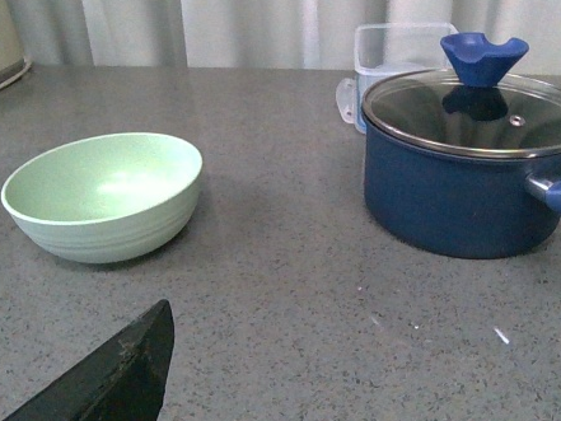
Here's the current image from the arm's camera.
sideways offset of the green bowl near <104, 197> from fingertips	Left: 7.7 inches.
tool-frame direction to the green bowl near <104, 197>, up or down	Down.
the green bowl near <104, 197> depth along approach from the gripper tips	11.4 inches.
